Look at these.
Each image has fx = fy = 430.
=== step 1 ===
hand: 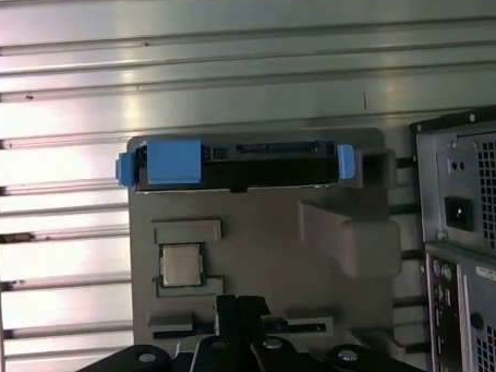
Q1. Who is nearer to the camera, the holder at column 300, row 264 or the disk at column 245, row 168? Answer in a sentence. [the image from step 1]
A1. Depth-wise, of the holder at column 300, row 264 and the disk at column 245, row 168, the nearer is the disk.

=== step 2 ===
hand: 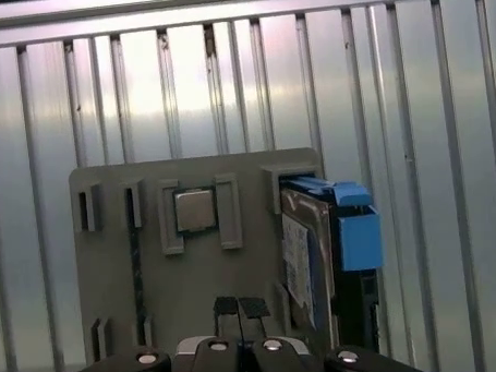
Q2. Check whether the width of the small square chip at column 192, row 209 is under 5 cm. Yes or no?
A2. Yes.

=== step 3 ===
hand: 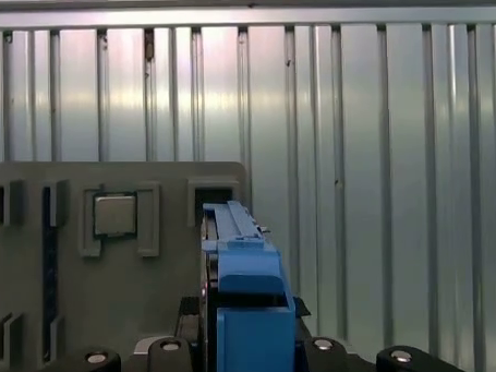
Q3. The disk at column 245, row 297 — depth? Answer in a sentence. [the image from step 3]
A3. The disk at column 245, row 297 lies at roughly 11.7 cm from the camera.

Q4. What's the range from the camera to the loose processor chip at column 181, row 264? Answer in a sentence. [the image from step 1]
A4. Seen from the camera, the loose processor chip at column 181, row 264 lies at a depth of 34.9 cm.

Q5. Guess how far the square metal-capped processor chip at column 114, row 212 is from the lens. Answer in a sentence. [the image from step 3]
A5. Along the camera's viewing axis, the square metal-capped processor chip at column 114, row 212 is 34.8 cm out.

